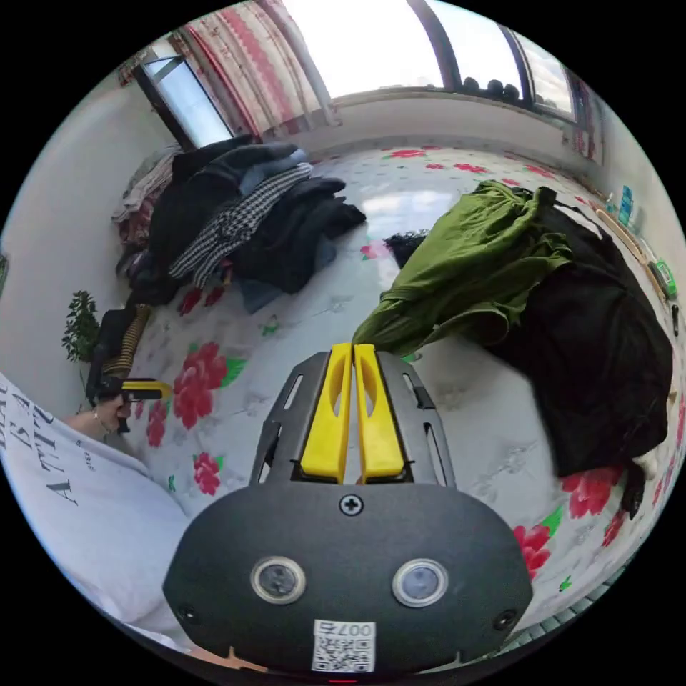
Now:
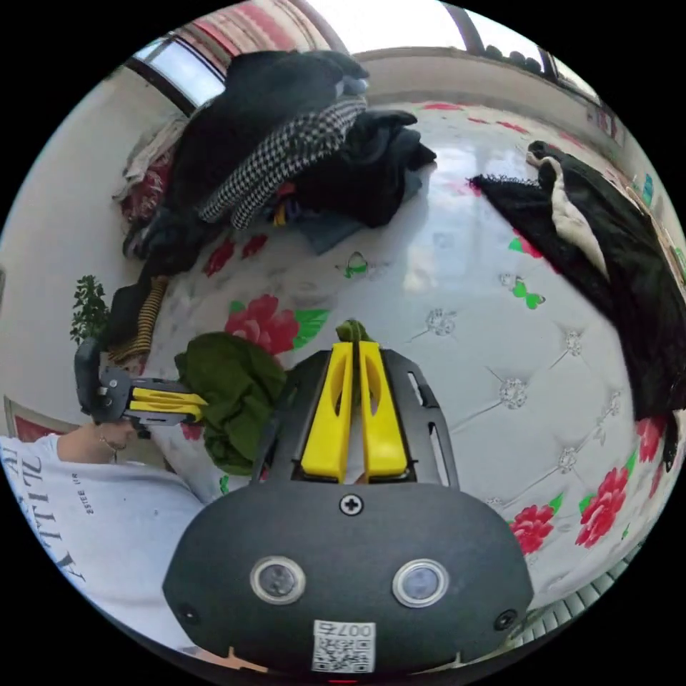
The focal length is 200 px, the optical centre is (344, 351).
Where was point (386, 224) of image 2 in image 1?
[299, 291]
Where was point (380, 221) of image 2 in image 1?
[294, 289]
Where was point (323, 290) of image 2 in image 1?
[246, 345]
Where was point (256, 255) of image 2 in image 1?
[214, 304]
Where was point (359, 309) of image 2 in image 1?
[263, 363]
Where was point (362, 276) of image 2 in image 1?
[272, 336]
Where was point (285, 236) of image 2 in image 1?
[235, 292]
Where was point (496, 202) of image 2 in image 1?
[402, 262]
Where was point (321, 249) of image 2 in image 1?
[252, 309]
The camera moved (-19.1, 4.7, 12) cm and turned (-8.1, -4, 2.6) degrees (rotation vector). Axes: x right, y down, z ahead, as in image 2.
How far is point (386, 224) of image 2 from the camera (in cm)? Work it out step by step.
Match in image 1: (299, 291)
Lens distortion: too large to triangulate
Depth by eye ≈ 39.7 cm
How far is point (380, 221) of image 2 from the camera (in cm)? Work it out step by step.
Match in image 1: (294, 289)
Lens distortion: too large to triangulate
Depth by eye ≈ 38.6 cm
